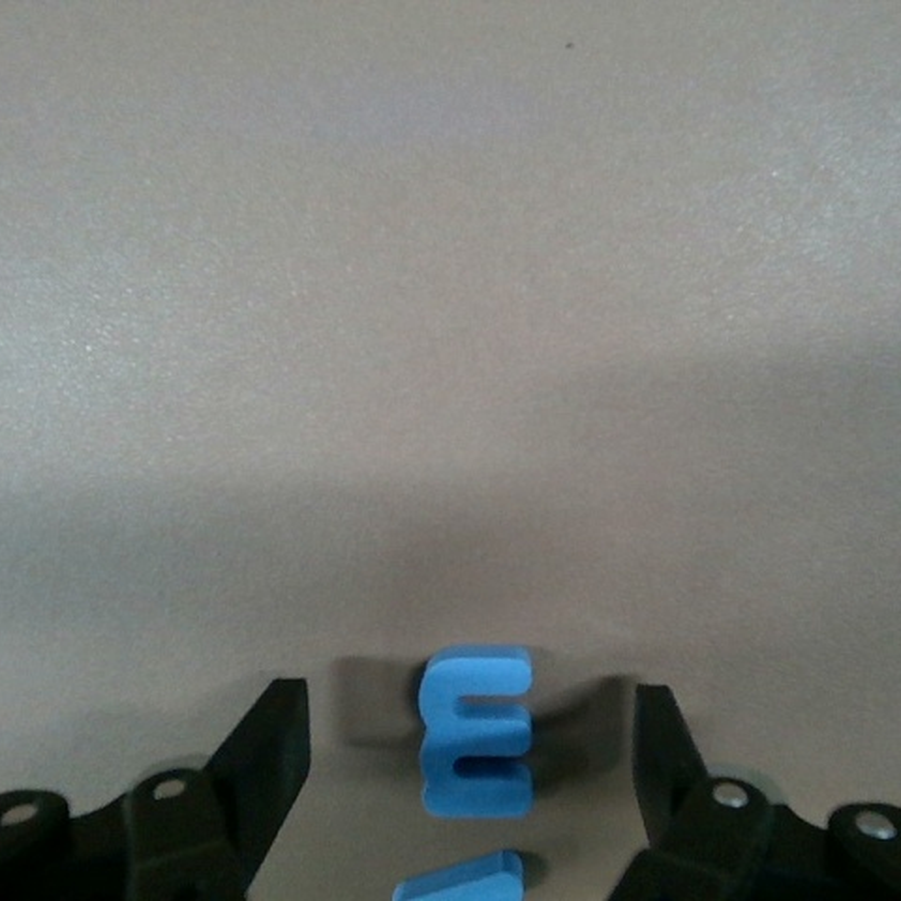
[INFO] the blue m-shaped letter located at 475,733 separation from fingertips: 1.1 centimeters
